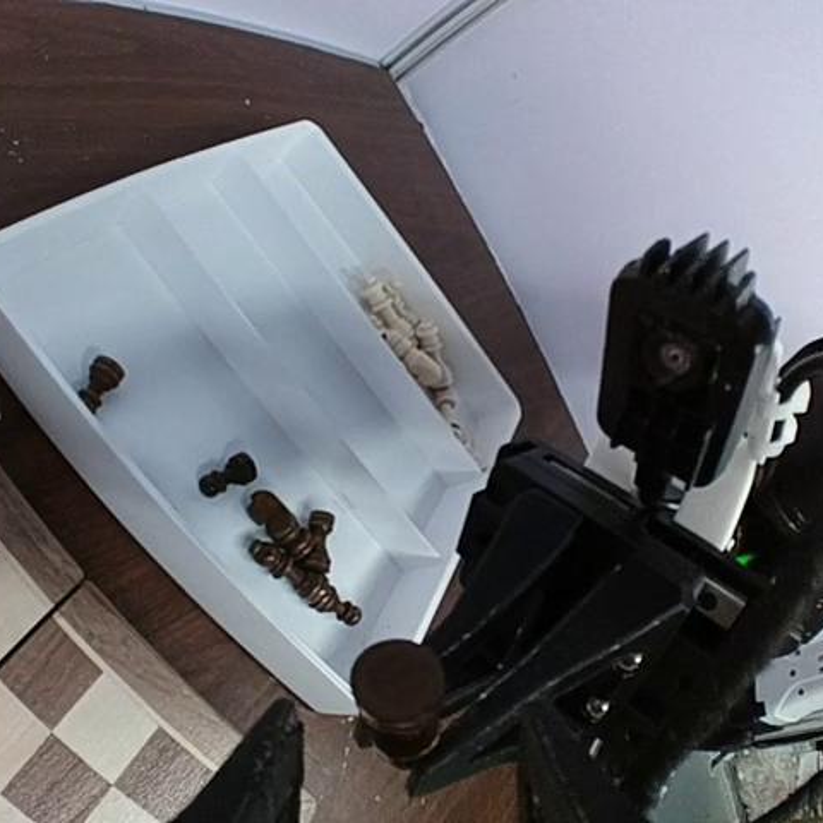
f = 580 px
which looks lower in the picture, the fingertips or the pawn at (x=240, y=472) In the picture, the fingertips appear lower than the pawn at (x=240, y=472).
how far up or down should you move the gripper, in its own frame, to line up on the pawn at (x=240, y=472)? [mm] Shift 42 millimetres down.
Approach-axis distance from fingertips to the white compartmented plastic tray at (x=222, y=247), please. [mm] About 269 millimetres, forward only.
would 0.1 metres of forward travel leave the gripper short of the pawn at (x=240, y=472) yes
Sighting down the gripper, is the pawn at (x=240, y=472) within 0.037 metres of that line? no
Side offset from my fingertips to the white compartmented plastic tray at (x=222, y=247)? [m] Something like 0.112 metres to the left.
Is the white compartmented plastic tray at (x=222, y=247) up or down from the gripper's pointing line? You'd move up.
